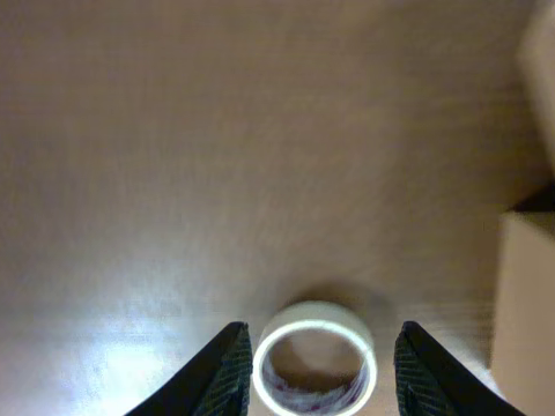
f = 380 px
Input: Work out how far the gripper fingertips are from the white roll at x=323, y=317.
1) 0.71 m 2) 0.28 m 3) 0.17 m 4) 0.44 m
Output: 3
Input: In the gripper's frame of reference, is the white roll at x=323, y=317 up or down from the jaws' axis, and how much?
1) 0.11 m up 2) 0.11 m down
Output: 2
